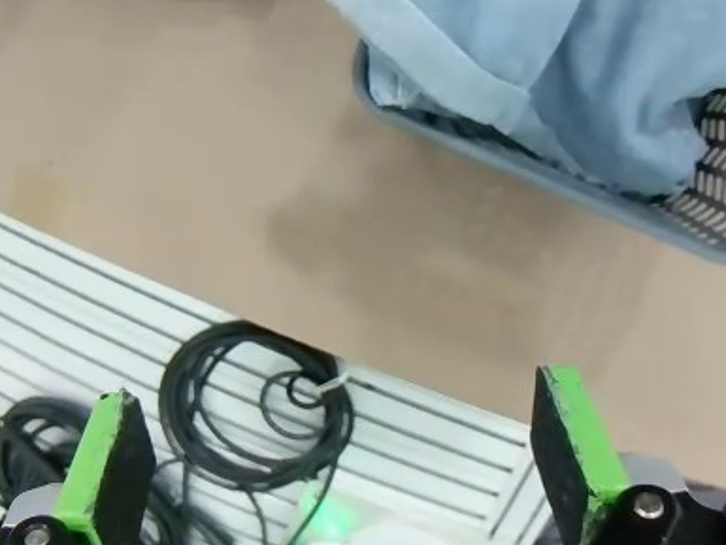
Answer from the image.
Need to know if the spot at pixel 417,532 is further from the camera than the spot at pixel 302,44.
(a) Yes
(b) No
a
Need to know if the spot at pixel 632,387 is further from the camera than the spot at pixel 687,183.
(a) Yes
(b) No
a
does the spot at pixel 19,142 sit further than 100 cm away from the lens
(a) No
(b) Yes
a
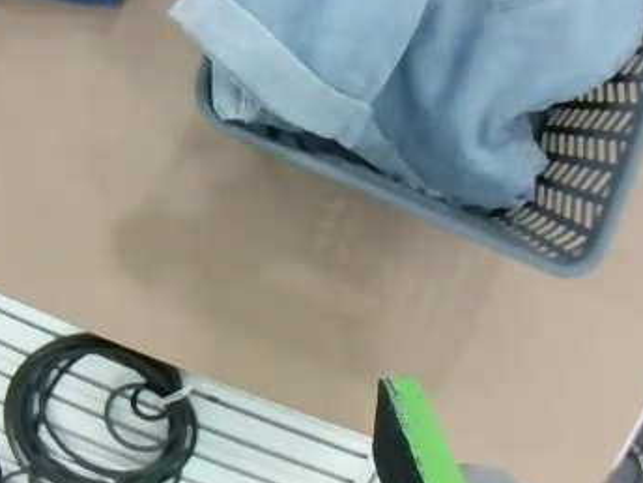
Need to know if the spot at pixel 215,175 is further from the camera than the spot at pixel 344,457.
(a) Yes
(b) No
b
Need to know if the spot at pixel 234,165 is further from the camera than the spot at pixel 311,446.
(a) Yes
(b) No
b
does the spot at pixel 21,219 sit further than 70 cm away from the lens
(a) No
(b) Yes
a
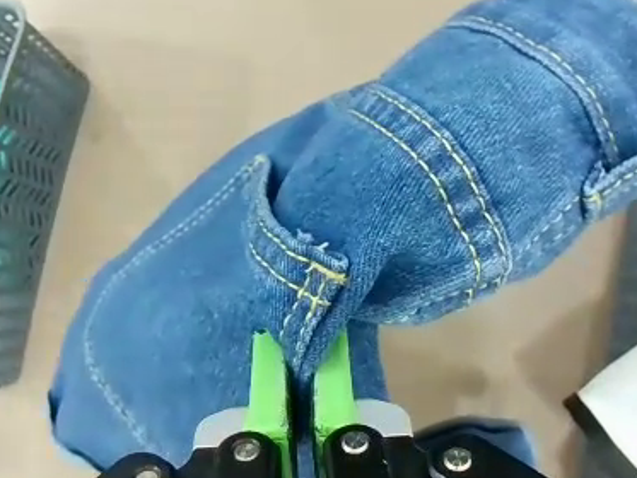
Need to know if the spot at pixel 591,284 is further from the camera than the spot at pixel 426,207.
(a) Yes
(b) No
a
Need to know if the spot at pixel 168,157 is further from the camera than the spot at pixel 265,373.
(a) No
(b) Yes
b
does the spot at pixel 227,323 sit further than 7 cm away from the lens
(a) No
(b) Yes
b
